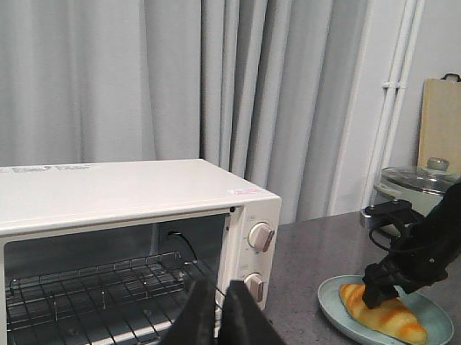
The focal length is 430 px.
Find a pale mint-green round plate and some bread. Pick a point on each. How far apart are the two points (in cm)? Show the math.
Pale mint-green round plate: at (433, 318), depth ≈ 68.9 cm
Bread: at (390, 318), depth ≈ 63.3 cm
Difference across the image ≈ 9.1 cm
Depth difference = 68.9 - 63.3 = 5.6 cm
Distance = sqrt(difference across the image^2 + depth difference^2) = sqrt(9.1^2 + 5.6^2) = 10.7 cm
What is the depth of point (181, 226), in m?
0.659
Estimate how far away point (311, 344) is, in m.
0.607
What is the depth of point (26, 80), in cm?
64.8
